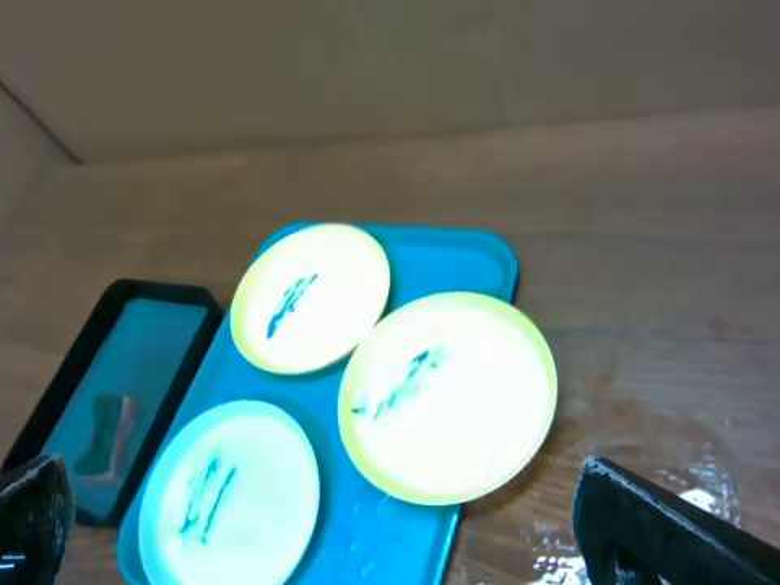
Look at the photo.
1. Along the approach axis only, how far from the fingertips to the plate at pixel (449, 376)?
Around 315mm to go.
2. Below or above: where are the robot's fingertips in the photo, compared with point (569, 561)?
The robot's fingertips appear above point (569, 561) in the photo.
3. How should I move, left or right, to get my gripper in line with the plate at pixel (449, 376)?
Right, I think.
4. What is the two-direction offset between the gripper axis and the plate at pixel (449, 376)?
Shift 110mm to the right and 187mm down.
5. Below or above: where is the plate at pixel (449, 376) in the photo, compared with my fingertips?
The plate at pixel (449, 376) appears above the fingertips in the photo.
